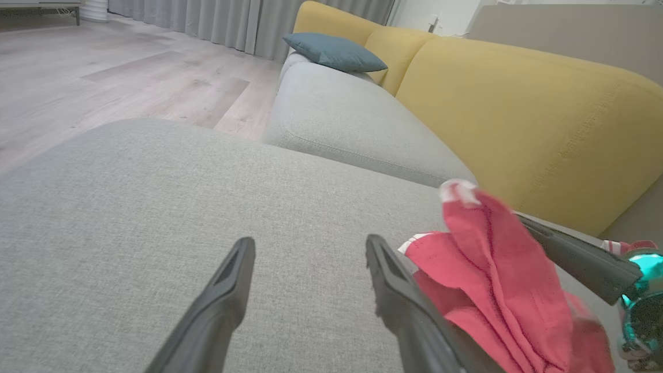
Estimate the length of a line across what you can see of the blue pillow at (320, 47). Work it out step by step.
Physical size: about 66.0 cm
Opposite edges: (284, 36), (387, 68)
Size in pixels = sqrt((387 - 284)^2 + (68 - 36)^2) = 108 px
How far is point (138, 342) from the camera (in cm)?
16.3
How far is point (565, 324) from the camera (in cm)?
15.9
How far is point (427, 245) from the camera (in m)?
0.247
